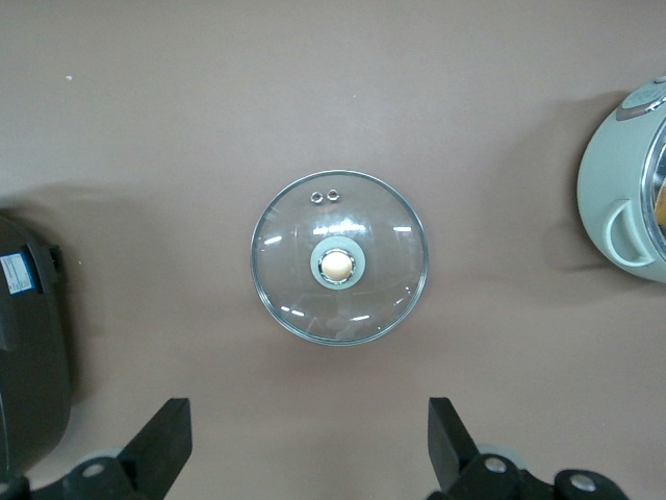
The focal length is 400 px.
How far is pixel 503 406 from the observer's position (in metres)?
0.570

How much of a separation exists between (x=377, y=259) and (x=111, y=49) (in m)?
0.438

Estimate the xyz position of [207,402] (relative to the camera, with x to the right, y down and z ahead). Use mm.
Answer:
(-186, 214, 580)

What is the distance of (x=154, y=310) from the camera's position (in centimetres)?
56.3

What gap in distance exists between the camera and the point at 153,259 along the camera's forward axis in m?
0.552

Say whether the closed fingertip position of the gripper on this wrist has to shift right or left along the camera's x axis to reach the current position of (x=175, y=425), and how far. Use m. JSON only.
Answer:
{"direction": "left", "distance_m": 0.044}

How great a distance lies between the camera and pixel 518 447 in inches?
22.75

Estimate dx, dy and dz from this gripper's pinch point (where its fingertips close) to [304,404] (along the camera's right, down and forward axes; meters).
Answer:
(-0.036, 0.153, 0.414)

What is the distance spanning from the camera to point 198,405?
0.581 m

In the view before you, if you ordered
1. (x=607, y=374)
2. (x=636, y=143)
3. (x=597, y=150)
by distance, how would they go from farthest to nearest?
(x=607, y=374), (x=597, y=150), (x=636, y=143)

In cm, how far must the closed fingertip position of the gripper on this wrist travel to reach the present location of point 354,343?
39.8

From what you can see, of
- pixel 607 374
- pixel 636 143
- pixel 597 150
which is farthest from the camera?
pixel 607 374

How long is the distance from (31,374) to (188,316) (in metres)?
0.190

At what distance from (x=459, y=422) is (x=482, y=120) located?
472mm

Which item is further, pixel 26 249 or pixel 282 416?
pixel 282 416

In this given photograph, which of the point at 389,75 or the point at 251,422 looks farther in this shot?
the point at 251,422

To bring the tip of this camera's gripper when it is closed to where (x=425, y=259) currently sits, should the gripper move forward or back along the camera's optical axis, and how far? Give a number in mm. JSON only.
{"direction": "forward", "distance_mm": 376}

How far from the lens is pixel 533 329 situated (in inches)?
21.79

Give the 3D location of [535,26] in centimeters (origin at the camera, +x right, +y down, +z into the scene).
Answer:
(24.8, -28.4, 49.8)

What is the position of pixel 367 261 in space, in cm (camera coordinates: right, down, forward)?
(4.2, 1.0, 54.5)

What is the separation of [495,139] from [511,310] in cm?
23.1

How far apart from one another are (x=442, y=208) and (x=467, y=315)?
0.150m

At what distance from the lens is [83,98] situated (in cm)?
52.3

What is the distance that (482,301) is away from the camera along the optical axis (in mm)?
550

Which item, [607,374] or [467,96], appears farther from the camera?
[607,374]

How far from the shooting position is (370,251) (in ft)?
1.782

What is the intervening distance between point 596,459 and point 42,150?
0.885 m
